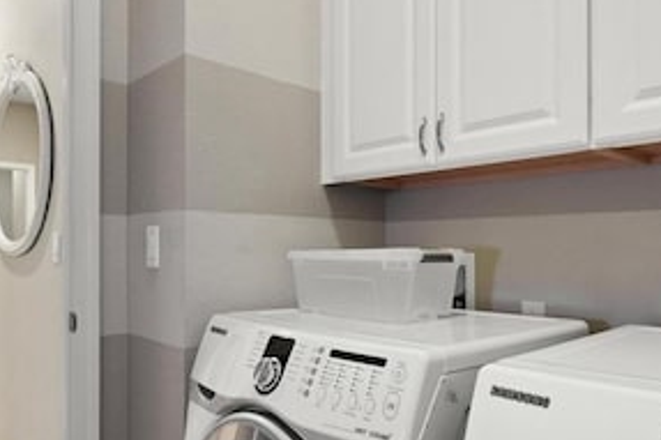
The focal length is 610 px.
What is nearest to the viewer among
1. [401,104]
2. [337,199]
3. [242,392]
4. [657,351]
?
[657,351]

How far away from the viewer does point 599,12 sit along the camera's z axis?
1188 mm

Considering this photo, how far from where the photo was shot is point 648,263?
4.65ft

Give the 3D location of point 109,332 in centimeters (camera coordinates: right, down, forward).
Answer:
(-64, 33, 181)

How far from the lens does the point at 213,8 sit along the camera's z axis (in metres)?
1.64

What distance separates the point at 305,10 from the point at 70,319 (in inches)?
44.1

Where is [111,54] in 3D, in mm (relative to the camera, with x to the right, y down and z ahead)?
(-638, -489, 1824)

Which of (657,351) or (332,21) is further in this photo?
(332,21)

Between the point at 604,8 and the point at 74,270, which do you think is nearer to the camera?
the point at 604,8

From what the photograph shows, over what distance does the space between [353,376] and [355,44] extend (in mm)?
1008

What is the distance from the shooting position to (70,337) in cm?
174

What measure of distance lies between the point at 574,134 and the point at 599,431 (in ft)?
2.26

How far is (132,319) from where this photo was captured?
5.95ft

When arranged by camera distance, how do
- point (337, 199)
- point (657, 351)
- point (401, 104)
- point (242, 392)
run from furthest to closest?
point (337, 199) → point (401, 104) → point (242, 392) → point (657, 351)

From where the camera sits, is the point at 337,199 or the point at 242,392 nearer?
the point at 242,392

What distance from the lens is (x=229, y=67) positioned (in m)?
1.66

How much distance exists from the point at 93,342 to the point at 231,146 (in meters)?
0.68

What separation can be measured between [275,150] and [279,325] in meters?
0.59

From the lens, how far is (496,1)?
136 centimetres

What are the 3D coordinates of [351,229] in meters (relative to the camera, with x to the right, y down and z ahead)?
(0.07, 0.03, 1.95)

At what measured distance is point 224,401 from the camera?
1.32 metres

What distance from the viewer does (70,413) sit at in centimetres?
175

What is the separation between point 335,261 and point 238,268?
0.32 m
